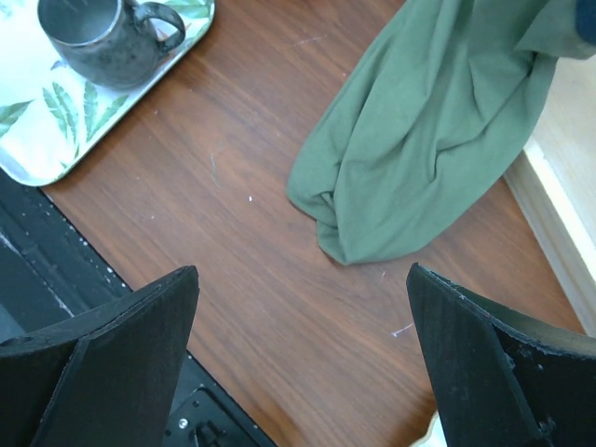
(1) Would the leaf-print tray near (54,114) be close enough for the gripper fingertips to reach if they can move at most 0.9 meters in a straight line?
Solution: Yes.
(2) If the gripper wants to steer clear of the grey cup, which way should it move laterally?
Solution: Right.
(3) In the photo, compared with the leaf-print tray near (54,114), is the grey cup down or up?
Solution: Up.
